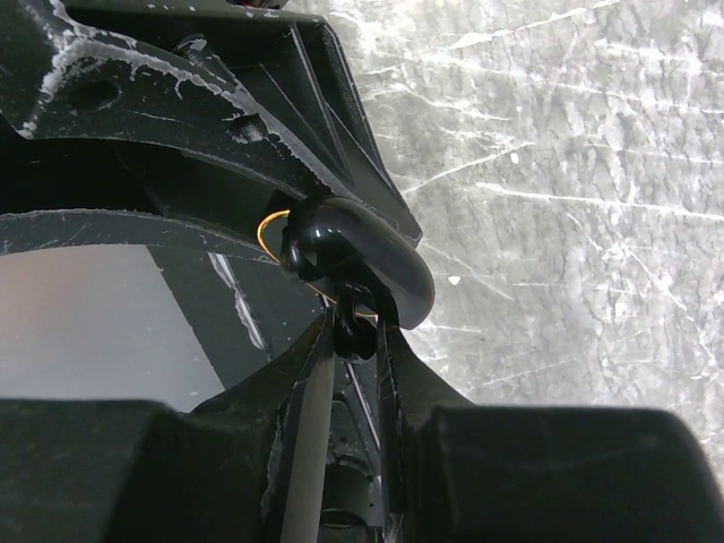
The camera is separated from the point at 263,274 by 363 millimetres.
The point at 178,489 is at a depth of 37 millimetres.
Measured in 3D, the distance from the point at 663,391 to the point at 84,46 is 511 millimetres.
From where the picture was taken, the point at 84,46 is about 64 millimetres away.
